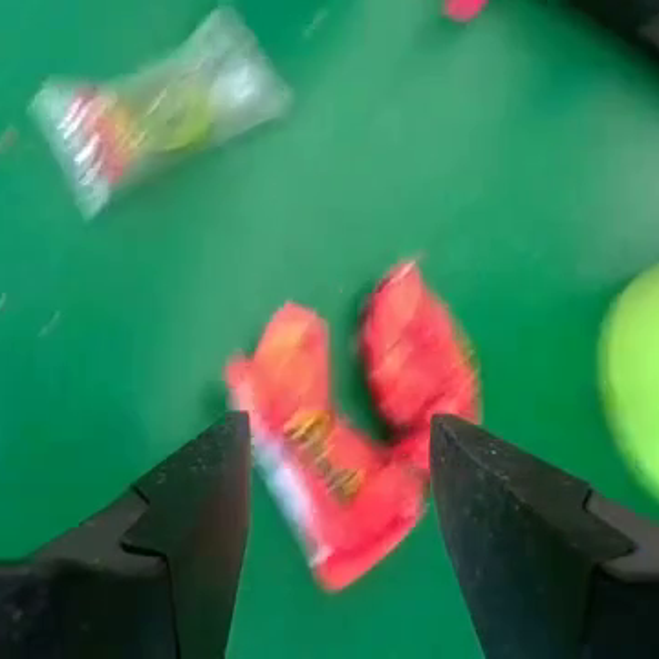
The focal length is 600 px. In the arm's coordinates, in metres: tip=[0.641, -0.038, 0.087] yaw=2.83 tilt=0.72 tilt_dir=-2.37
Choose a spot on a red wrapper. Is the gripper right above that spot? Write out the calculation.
Red wrapper: pixel (346, 495)
Going straight down, the gripper lands at: (229, 463)
Gap right in the image ≈ 0.029 m
Gap up in the image ≈ -0.009 m
Image right, in the arm's axes = (cos(yaw), sin(yaw)) = (cos(2.83), sin(2.83)) = (-0.952, 0.307)
Image up, in the arm's axes = (-sin(yaw), cos(yaw)) = (-0.307, -0.952)
Move = gap right × image right + gap up × image up = 0.029 × (-0.952, 0.307) + (-0.009) × (-0.307, -0.952) = (-0.025, 0.017) m
Goal = tip + move = (0.641, -0.038) + (-0.025, 0.017) = (0.616, -0.021) m
Length of the move = √((-0.025)² + 0.017²) = 0.030 m
Lined up (within 0.02 m)? 0.030 ≥ 0.02, so no
